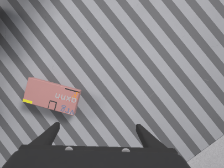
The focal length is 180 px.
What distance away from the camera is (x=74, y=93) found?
24.9cm

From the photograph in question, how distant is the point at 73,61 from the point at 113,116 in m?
0.101

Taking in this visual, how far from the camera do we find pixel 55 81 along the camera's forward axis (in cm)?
26.8

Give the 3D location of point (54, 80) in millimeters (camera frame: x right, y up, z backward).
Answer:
(-88, 5, -268)

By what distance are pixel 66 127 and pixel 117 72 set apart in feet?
0.369

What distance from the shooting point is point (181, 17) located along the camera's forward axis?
27.3 centimetres

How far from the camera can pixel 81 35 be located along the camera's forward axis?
0.267 metres

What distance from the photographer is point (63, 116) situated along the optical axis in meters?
0.270

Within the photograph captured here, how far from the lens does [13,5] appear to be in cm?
26.1

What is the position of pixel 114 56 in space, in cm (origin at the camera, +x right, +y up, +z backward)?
(0.3, 4.1, -27.0)

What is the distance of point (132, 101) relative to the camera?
0.898 feet

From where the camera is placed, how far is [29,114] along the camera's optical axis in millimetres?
267

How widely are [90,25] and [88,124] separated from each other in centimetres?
14.7
